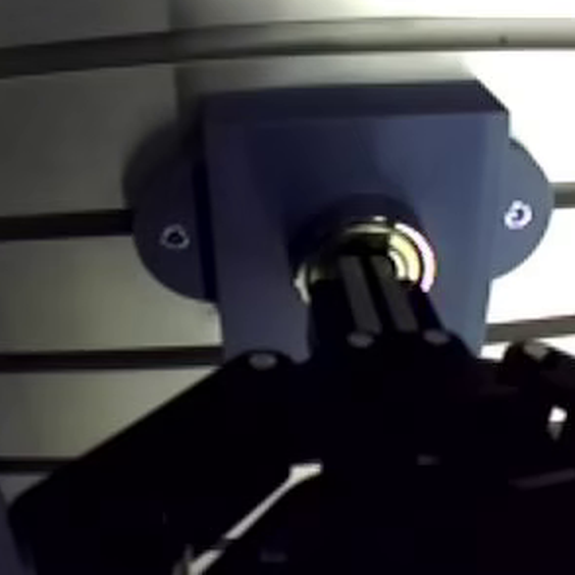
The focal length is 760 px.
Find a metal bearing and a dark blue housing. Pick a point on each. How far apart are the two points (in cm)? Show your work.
Metal bearing: pixel (369, 244), depth ≈ 17.9 cm
Dark blue housing: pixel (265, 171), depth ≈ 17.9 cm
Difference in the image plane ≈ 3.0 cm
Depth difference = 17.9 − 17.9 = 0.0 cm
Total distance = √(difference in the image plane² + depth difference²) = √(3.0² + 0.0²) = 3.0 cm
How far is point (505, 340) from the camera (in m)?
0.240
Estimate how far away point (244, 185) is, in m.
0.181
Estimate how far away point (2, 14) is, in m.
0.185
